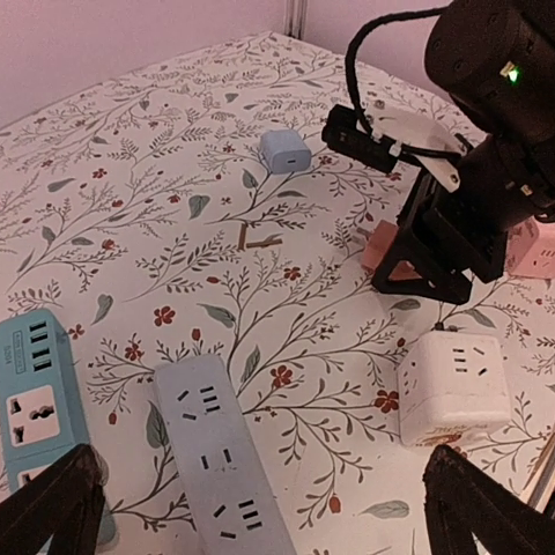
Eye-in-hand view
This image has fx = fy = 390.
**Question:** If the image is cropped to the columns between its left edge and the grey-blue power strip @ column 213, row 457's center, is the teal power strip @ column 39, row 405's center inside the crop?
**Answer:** yes

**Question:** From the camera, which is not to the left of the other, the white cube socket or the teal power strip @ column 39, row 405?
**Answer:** the white cube socket

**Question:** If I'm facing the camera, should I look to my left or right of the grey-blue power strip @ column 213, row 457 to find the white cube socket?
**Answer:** left

